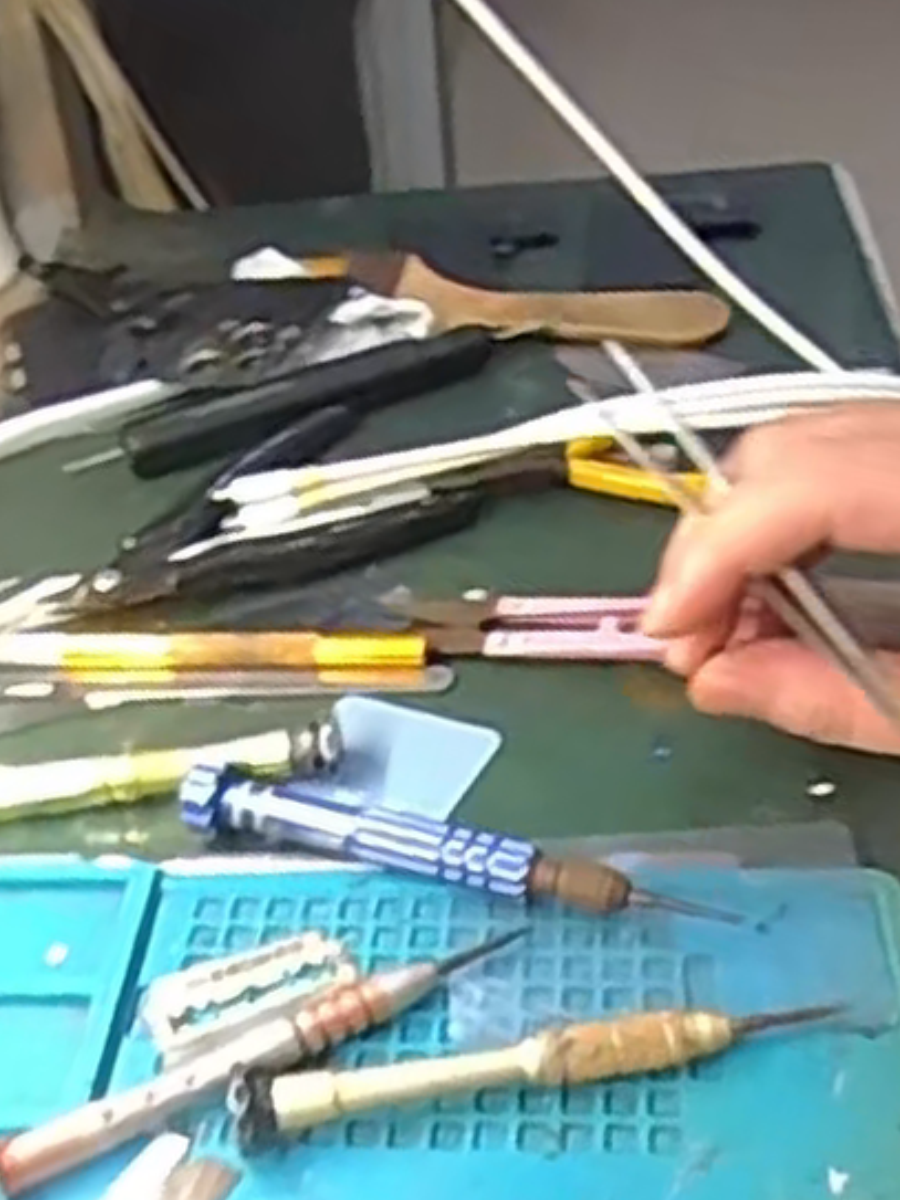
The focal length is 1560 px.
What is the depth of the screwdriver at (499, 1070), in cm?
29.1
